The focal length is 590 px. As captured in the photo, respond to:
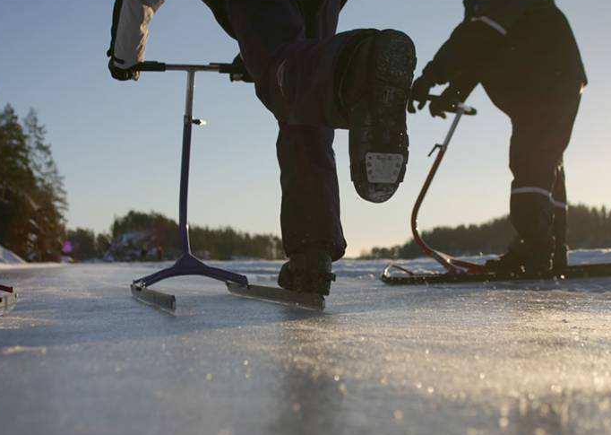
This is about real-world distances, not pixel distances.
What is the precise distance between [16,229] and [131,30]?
30.2 m

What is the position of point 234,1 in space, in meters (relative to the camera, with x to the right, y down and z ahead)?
(-0.20, -0.62, 1.68)

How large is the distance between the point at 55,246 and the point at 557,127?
36218mm

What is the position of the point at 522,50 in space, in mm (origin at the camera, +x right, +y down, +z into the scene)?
(1272, -976, 3469)

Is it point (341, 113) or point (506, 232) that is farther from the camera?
point (506, 232)

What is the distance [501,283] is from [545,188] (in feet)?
2.03

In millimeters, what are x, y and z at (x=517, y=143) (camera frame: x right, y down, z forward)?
(1247, -438, 3482)

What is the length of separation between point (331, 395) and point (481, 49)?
326 centimetres

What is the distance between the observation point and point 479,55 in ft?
11.4

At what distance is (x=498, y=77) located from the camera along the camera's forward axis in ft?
11.6

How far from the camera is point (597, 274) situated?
3.58 metres

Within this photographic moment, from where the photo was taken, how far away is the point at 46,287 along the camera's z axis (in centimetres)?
268

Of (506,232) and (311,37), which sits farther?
(506,232)

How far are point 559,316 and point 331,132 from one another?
1.02 metres

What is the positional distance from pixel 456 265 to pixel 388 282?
997 millimetres

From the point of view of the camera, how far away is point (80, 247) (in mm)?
51916

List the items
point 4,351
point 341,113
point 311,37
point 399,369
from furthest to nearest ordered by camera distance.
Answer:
point 311,37 → point 341,113 → point 4,351 → point 399,369

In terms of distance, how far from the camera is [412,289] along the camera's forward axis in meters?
2.83

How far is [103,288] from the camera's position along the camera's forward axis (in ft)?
8.81

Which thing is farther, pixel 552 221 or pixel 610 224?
pixel 610 224

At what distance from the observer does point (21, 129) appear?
37973mm

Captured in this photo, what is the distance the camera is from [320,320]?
1307 mm

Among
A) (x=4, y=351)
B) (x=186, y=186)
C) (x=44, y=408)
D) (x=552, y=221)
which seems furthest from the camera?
(x=552, y=221)
